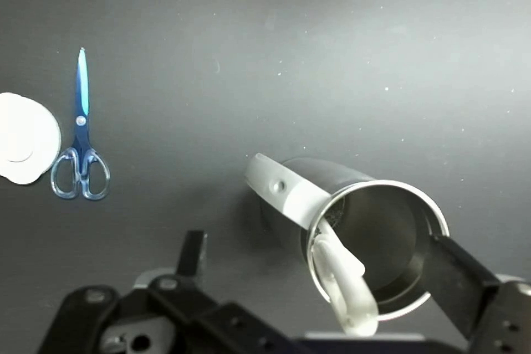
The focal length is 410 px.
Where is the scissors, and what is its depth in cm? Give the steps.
Position in the image: (79, 153)
Endpoints: (80, 49), (80, 193)
Span in the image = 193 - 49 = 144 px
Real span: about 15.5 cm
Depth = focal length * real span / span in the image = 410 * 15.5 / 144 = 44.1 cm
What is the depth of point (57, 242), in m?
0.465
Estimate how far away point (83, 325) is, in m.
0.095
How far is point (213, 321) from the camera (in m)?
0.092
